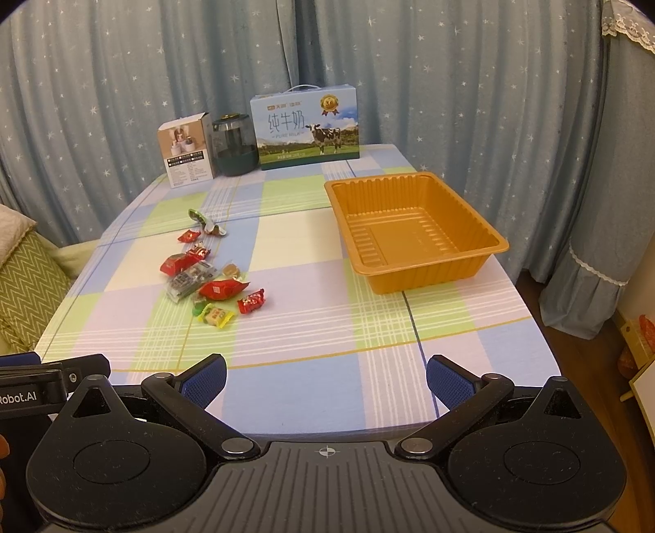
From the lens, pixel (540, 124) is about 33.6 inches away.
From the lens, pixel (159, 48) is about 26.0 inches away.
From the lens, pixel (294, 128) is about 28.8 inches away.
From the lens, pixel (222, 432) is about 2.4 inches away.
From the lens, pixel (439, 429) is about 2.5 inches away.
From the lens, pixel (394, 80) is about 32.1 inches away.
